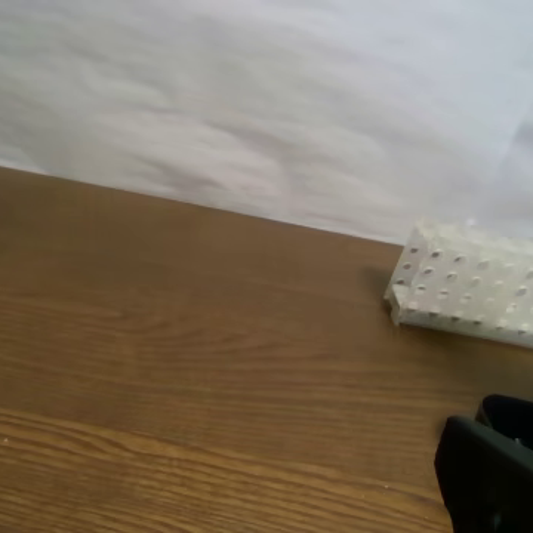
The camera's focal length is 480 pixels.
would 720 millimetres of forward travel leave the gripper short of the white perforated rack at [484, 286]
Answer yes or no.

no

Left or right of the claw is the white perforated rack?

Right.

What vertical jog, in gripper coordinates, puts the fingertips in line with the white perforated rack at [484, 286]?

144 millimetres down.

